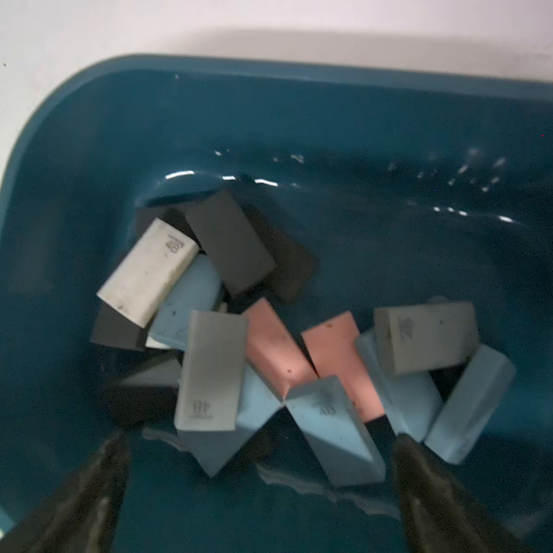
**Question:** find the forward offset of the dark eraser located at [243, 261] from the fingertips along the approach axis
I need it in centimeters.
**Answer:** 6.8 cm

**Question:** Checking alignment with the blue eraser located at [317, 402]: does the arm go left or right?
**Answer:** right

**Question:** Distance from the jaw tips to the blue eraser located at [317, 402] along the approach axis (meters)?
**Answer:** 0.031 m

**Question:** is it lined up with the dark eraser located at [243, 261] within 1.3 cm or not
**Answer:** no

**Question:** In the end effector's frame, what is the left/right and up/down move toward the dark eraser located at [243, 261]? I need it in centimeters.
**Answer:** 0.6 cm to the left, 2.9 cm up

